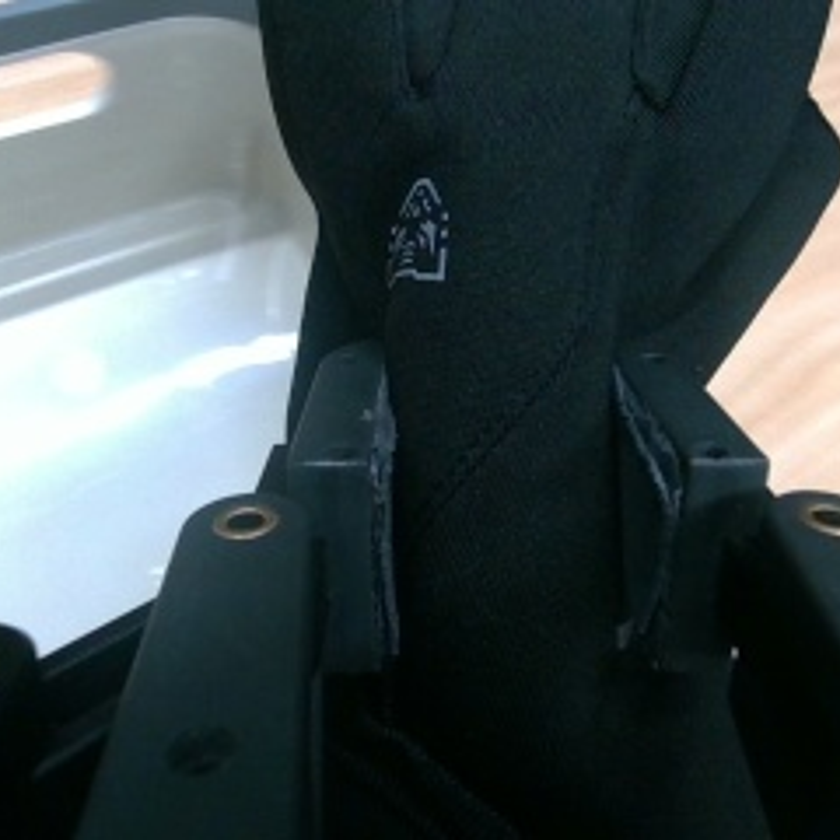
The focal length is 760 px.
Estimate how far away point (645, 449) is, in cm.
9.1
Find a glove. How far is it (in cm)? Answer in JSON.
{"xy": [523, 390], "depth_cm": 9.4}
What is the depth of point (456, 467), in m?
0.10
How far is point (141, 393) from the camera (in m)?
0.25
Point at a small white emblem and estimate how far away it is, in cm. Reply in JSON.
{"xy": [414, 229], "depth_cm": 9.7}
